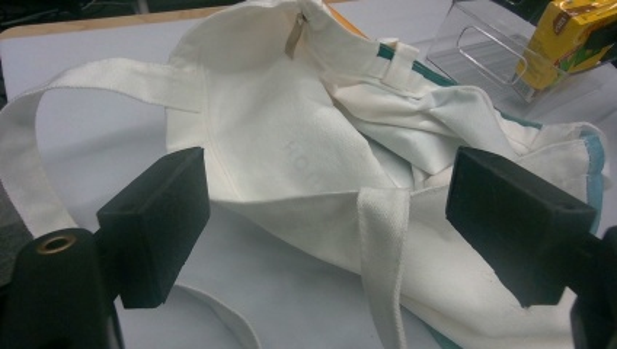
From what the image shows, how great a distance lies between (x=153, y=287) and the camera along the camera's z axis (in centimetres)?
7.1

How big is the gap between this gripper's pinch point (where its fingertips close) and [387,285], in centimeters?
6.7

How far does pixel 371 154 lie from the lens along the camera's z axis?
186 millimetres

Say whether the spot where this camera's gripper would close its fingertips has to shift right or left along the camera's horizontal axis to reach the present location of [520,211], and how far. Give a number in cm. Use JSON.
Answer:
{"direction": "right", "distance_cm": 4.6}

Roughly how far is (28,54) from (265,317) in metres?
0.347

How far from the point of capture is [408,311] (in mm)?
213

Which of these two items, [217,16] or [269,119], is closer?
[217,16]

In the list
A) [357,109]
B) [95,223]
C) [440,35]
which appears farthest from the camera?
[440,35]

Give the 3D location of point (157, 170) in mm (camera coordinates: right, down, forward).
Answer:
(-40, -1, 84)

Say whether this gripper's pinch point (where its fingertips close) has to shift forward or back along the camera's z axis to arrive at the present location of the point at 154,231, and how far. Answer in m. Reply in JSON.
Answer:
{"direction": "back", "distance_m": 0.037}

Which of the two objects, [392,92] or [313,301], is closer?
[313,301]

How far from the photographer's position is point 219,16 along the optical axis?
0.612 ft

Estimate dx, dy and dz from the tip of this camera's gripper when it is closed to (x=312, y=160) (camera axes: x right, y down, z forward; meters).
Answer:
(-0.003, -0.004, 0.089)

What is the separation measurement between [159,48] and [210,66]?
17.6 cm

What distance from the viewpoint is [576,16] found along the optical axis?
30.4cm

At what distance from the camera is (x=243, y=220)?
24.0cm

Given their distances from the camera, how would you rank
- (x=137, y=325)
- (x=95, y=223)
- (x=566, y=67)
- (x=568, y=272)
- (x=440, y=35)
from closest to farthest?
(x=568, y=272) → (x=137, y=325) → (x=95, y=223) → (x=566, y=67) → (x=440, y=35)

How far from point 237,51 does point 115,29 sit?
0.769ft

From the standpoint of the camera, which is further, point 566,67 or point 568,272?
point 566,67

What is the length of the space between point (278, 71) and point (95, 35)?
25.9 centimetres

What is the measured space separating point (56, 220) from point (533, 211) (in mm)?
248

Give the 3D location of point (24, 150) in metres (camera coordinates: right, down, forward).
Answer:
(-0.173, -0.015, 0.190)

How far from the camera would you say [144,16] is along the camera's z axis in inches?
16.21

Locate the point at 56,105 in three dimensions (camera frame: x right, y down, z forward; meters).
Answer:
(-0.224, -0.062, 0.278)

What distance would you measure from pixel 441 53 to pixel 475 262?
34.9 cm

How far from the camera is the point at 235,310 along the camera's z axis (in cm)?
18.6

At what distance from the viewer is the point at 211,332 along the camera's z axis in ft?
0.618
